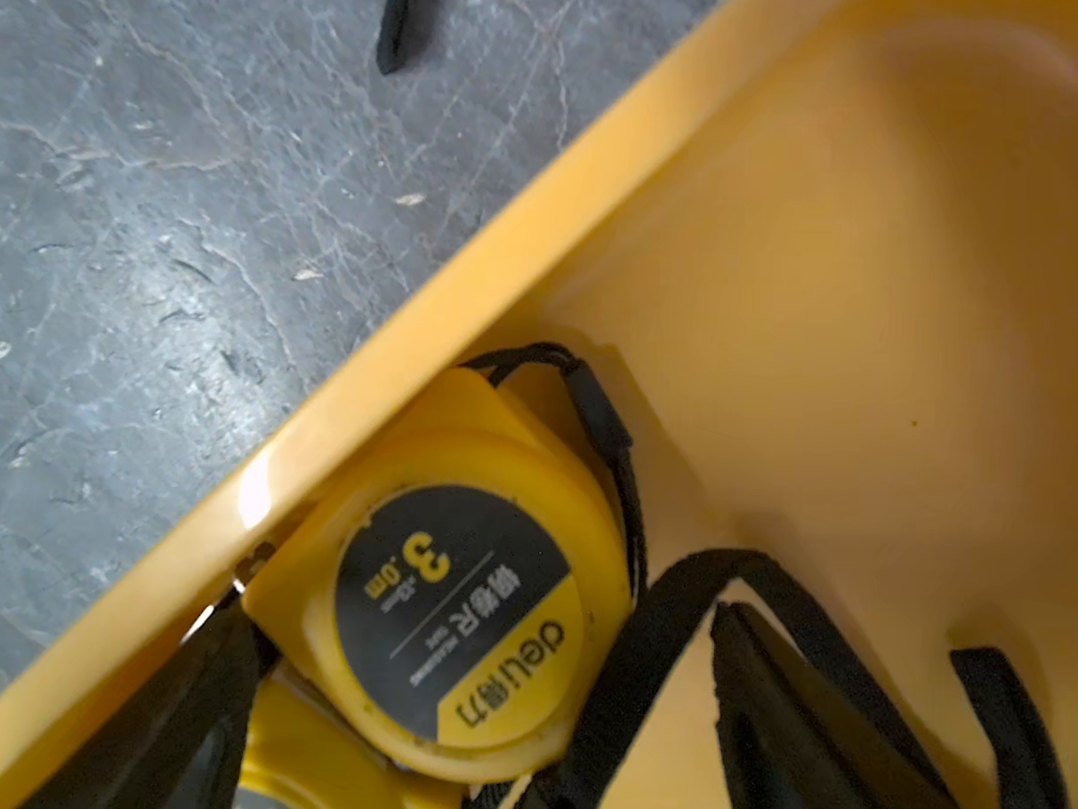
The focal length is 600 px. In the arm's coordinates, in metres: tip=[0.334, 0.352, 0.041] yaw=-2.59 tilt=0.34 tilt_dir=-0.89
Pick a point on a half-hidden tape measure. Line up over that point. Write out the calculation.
Half-hidden tape measure: pixel (445, 593)
Spot straight below the gripper: (480, 660)
Offset right in the image: about -0.005 m
Offset up in the image: about 0.010 m
Image right, in the arm's axes = (cos(yaw), sin(yaw)) = (cos(-2.59), sin(-2.59)) = (-0.852, -0.524)
Image up, in the arm's axes = (-sin(yaw), cos(yaw)) = (0.524, -0.852)
Move = offset right * image right + offset up * image up = -0.005 * (-0.852, -0.524) + 0.010 * (0.524, -0.852) = (0.010, -0.006) m
Goal = tip + move = (0.334, 0.352) + (0.010, -0.006) = (0.344, 0.346) m
Distance to move = sqrt(0.010^2 + (-0.006)^2) = 0.012 m
Lined up to begin with (within 0.02 m)? 0.012 < 0.02, so yes
